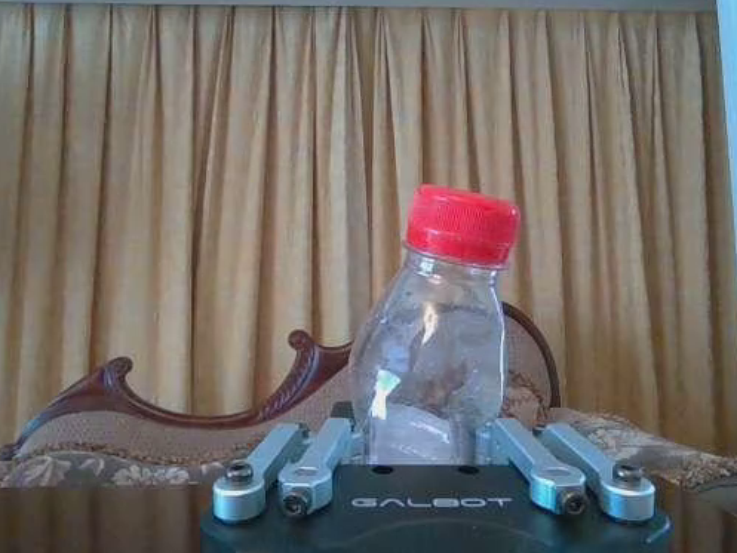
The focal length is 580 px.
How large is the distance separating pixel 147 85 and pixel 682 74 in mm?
2314

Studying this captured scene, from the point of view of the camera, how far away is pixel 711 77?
2.495 meters

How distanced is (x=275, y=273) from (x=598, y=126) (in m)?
1.526

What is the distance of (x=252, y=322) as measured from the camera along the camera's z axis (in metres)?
2.337

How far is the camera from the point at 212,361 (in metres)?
2.351

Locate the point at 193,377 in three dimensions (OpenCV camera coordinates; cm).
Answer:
(-69.3, 40.1, 231.7)

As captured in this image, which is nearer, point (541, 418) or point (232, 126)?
point (541, 418)

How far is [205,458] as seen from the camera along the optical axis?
1.611m

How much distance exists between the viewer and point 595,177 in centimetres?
246.8

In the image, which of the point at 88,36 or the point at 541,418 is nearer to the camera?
the point at 541,418

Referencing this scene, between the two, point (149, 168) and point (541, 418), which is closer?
point (541, 418)

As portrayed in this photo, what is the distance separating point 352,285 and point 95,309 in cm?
103.0

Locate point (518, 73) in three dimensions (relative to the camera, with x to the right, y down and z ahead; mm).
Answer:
(651, -883, 2506)

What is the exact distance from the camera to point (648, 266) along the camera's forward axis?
241.0 centimetres

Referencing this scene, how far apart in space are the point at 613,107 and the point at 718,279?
86.8 cm

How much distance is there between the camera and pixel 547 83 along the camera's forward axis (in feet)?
8.184

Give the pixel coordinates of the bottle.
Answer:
[430,352]

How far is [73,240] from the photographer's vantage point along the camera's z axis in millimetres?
2359
